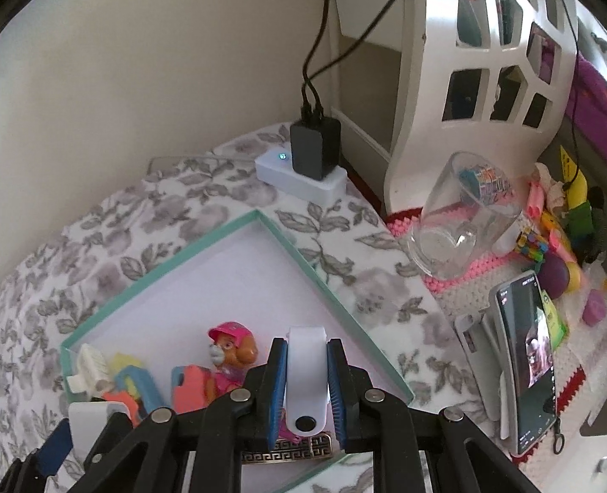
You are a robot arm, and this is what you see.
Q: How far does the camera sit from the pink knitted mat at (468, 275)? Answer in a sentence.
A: The depth of the pink knitted mat at (468, 275) is 253 millimeters.
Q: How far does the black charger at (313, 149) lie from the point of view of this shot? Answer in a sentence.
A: In camera coordinates, the black charger at (313, 149) has a depth of 259 millimeters.
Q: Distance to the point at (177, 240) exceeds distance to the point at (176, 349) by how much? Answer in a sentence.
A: Relative to the point at (176, 349), the point at (177, 240) is further back by 82 millimeters.
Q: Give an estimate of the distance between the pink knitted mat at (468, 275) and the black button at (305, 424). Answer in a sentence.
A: Between the pink knitted mat at (468, 275) and the black button at (305, 424), the distance is 247 millimeters.
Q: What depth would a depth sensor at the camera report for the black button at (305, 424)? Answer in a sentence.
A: The distance between the lens and the black button at (305, 424) is 101 millimeters.
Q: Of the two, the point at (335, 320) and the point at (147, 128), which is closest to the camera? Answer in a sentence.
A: Depth-wise, of the point at (335, 320) and the point at (147, 128), the nearer is the point at (335, 320).
